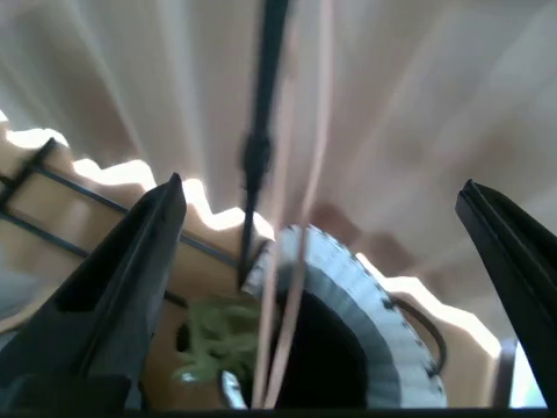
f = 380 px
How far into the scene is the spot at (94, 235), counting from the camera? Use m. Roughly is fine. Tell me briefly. The spot at (94, 235) is at a depth of 1.05 m.
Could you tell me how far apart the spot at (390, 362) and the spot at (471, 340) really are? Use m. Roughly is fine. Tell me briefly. The real-world distance between the spot at (390, 362) and the spot at (471, 340) is approximately 0.48 m.
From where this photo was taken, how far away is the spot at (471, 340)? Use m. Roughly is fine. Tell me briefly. Measured from the camera, the spot at (471, 340) is 1.07 m away.
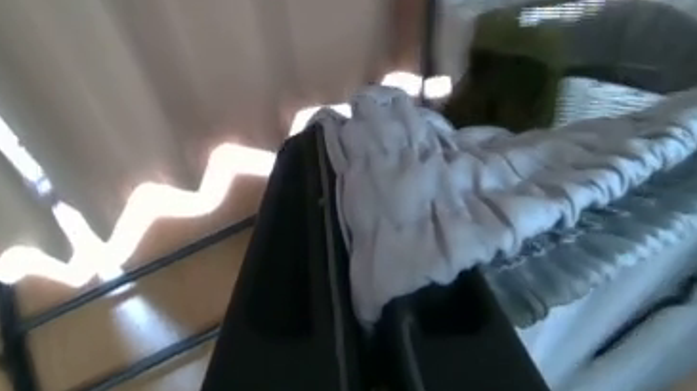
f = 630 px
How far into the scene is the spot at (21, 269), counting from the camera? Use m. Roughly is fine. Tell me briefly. The spot at (21, 269) is at a depth of 1.09 m.
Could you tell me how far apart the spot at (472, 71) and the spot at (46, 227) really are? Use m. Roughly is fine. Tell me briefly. The real-world distance between the spot at (472, 71) and the spot at (46, 227) is approximately 0.74 m.
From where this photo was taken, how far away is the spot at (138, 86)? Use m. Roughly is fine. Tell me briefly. Measured from the camera, the spot at (138, 86) is 0.89 m away.
